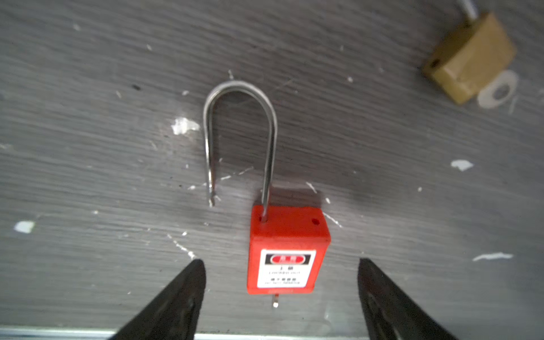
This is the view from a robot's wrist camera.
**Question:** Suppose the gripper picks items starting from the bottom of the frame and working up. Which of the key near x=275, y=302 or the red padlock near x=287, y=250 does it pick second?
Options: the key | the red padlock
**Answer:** the red padlock

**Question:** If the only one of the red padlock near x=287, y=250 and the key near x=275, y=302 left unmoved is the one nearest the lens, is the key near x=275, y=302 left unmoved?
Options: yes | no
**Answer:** no

